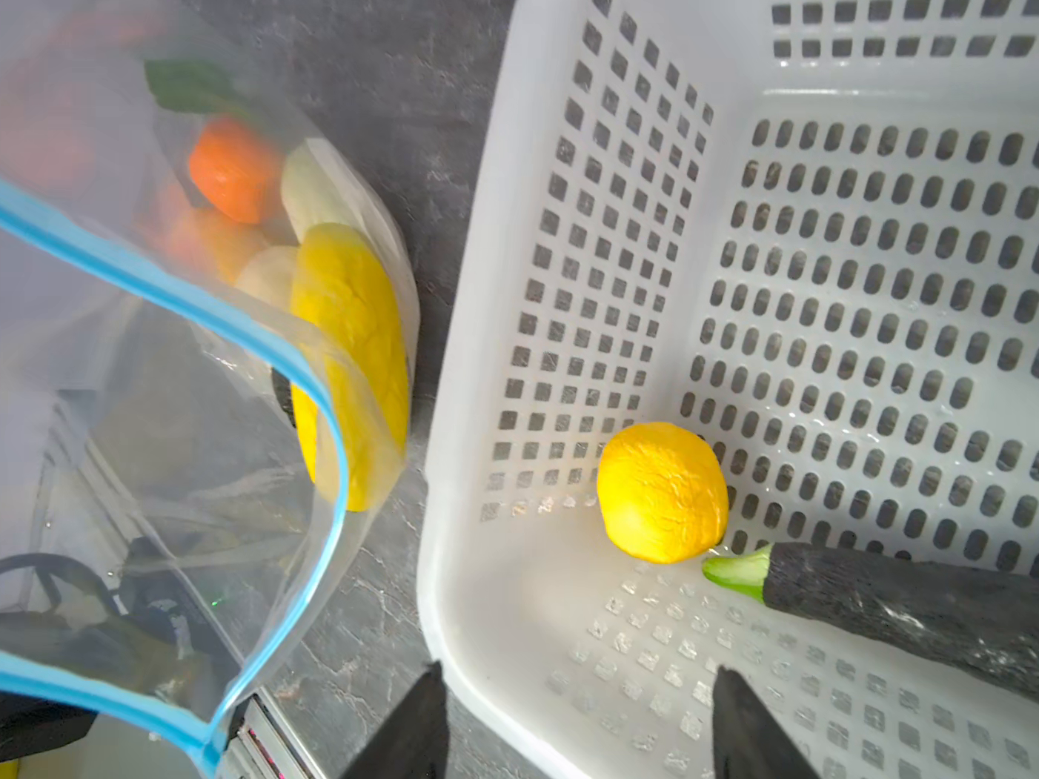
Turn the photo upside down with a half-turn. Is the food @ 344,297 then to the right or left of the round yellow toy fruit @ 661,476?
Right.
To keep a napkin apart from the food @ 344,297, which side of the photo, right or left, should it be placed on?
Right.
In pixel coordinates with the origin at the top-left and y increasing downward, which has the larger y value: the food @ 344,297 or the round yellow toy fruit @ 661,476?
The round yellow toy fruit.
